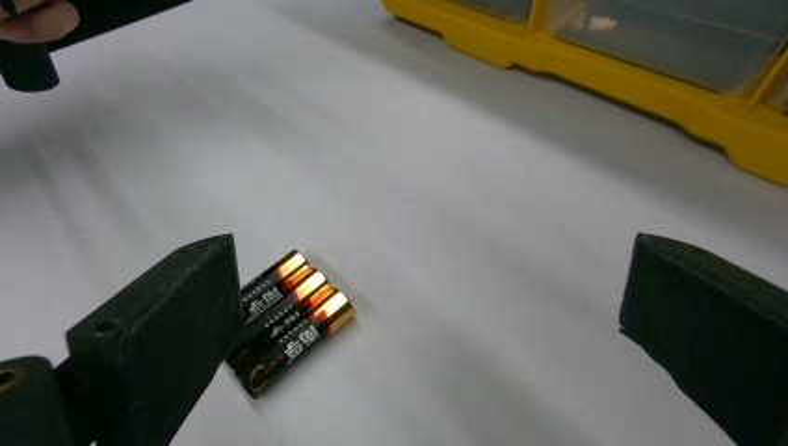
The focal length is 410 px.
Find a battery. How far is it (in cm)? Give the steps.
Pixel: (331, 313)
Edges: (243, 387), (348, 300)
Size in the image = √((348 − 243)² + (387 − 300)²) = 136 px
Real size ≈ 5.0 cm
Depth = focal length × real size / size in the image = 410 × 5.0 / 136 = 15.1 cm
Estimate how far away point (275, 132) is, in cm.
25.3
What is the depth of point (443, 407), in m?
0.14
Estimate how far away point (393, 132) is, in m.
0.24
